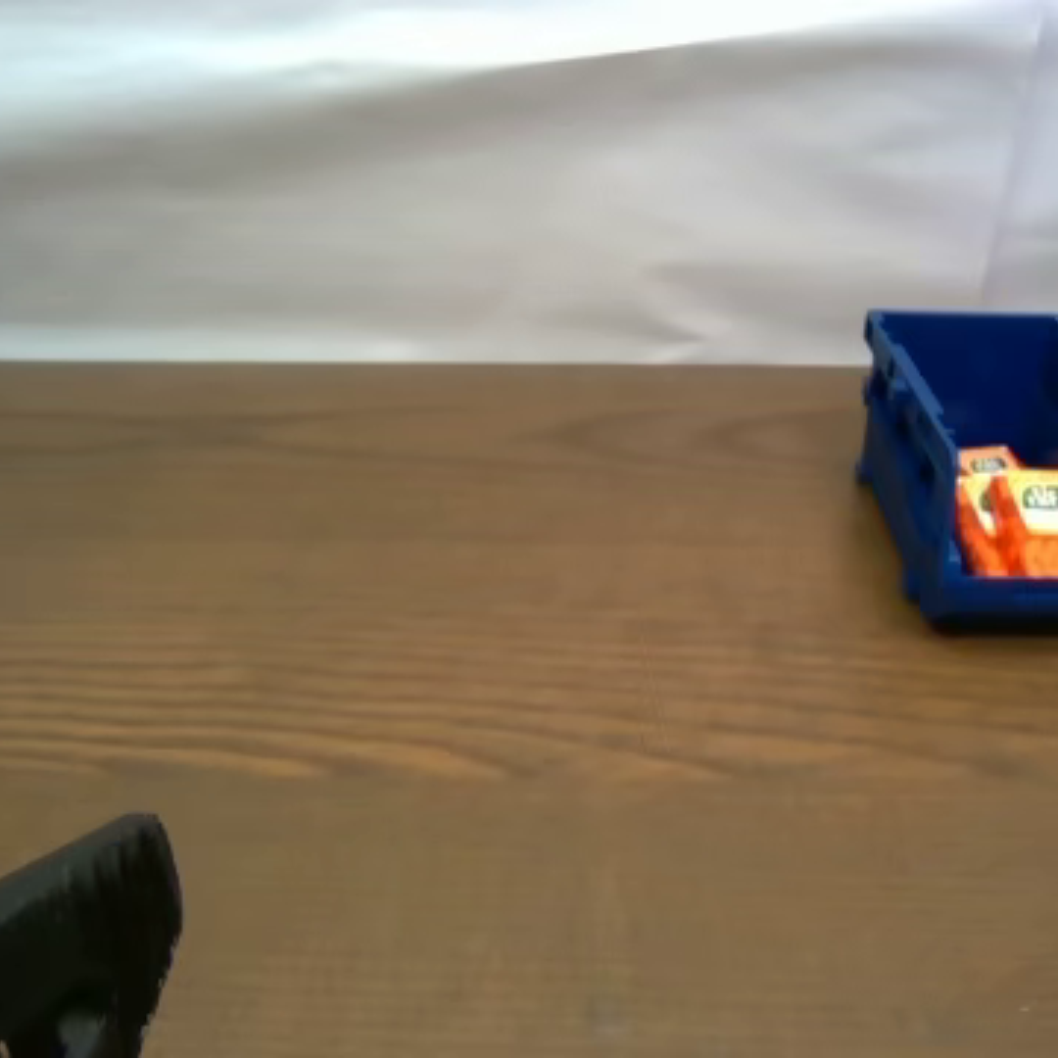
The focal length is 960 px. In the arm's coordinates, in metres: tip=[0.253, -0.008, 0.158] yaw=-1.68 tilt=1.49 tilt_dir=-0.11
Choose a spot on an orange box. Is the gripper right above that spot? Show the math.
Orange box: pixel (1044, 524)
Spot straight below the gripper: below the picture
Offset right in the picture ≈ 0.158 m
Offset up in the picture ≈ 0.275 m
Picture right, in the arm's axes = (cos(yaw), sin(yaw)) = (cos(-1.68), sin(-1.68)) = (-0.109, -0.994)
Picture up, in the arm's axes = (-sin(yaw), cos(yaw)) = (0.994, -0.109)
Move = offset right * picture right + offset up * picture up = 0.158 * (-0.109, -0.994) + 0.275 * (0.994, -0.109) = (0.256, -0.187) m
New position = tip + move = (0.253, -0.008) + (0.256, -0.187) = (0.509, -0.195) m
Length of the move = sqrt(0.256^2 + (-0.187)^2) = 0.317 m
Lined up (within 0.02 m)? 0.317 >= 0.02, so no
